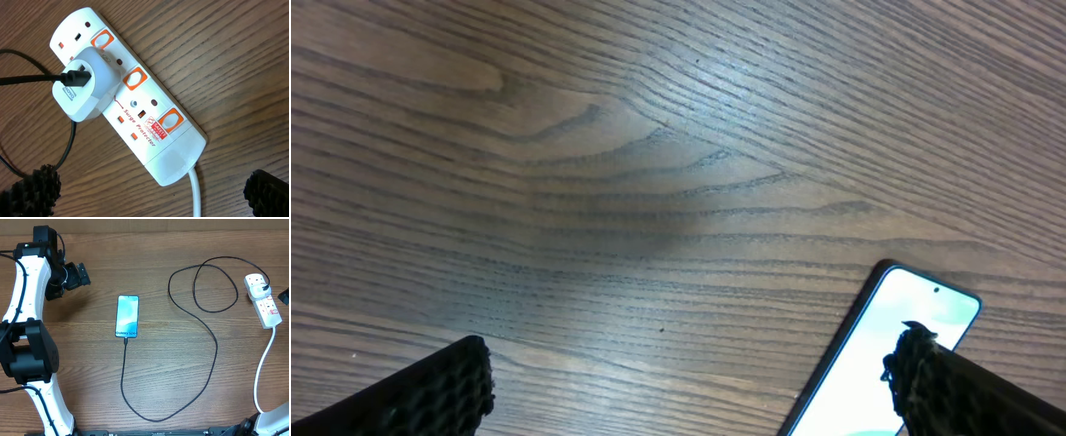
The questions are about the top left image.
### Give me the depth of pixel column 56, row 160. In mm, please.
Looks like 278 millimeters.

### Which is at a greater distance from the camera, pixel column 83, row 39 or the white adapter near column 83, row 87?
Pixel column 83, row 39 is further away.

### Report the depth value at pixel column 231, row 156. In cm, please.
19.0 centimeters, roughly.

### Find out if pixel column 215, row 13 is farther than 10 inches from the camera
no

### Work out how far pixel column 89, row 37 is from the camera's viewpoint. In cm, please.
It's about 20.8 centimeters away.

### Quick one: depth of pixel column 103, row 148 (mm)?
Pixel column 103, row 148 sits about 246 millimeters away.

